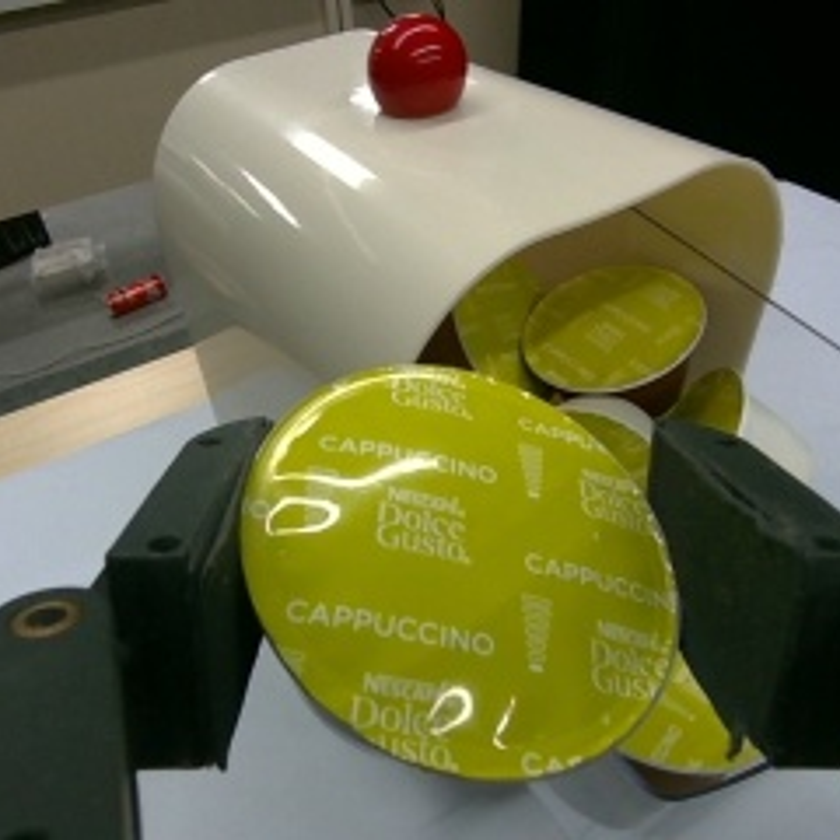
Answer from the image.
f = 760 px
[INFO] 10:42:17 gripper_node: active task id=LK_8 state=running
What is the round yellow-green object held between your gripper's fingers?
It is a Nescafé Dolce Gusto cappuccino capsule.
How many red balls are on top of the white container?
Just one
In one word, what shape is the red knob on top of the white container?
Sphere
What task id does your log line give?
The task id in the log line is LK_8.
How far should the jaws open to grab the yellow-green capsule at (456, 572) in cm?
Around 5.2 centimeters across.
